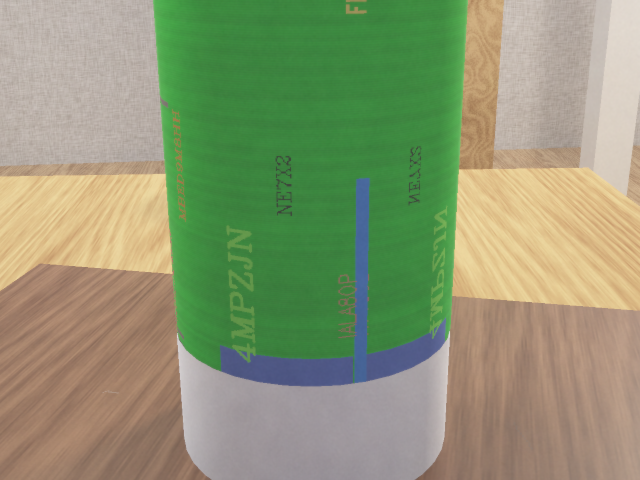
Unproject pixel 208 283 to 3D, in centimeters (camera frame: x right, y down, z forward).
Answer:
(-3.1, 1.2, 23.0)

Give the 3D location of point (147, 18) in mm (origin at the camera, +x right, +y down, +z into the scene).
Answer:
(-630, -809, 3032)

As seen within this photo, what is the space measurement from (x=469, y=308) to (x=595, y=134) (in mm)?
2252

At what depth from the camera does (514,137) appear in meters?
3.342

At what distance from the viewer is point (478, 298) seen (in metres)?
0.382

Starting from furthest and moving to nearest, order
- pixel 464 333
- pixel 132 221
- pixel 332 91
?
pixel 132 221 > pixel 464 333 > pixel 332 91

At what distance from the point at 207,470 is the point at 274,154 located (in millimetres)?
107

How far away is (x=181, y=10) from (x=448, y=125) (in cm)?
7.6

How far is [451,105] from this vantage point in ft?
0.735

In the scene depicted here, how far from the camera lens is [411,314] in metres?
0.232

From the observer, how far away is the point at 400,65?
20.5cm

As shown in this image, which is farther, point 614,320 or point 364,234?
point 614,320

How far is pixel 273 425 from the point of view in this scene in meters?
0.235

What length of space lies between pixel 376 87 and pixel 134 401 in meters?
0.157

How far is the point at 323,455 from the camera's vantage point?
23.7cm

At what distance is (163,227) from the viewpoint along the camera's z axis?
0.481 m

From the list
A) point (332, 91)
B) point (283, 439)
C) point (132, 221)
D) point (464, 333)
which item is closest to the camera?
point (332, 91)

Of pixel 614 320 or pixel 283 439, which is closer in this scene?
pixel 283 439

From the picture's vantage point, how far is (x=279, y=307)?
221 millimetres

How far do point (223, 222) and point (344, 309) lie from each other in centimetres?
4.0

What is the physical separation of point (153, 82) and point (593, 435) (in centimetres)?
299.6

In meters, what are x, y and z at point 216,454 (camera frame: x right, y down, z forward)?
(-0.031, 0.064, 0.249)
